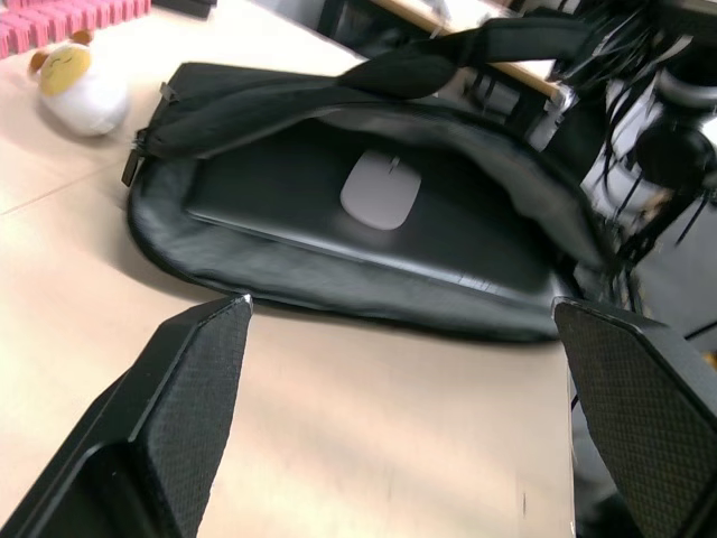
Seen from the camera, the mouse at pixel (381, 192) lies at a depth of 342 millimetres.
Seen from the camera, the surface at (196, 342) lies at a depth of 72 millimetres.
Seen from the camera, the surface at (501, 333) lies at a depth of 312 millimetres.
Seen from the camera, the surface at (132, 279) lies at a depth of 250 millimetres.
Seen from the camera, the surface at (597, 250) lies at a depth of 334 millimetres.
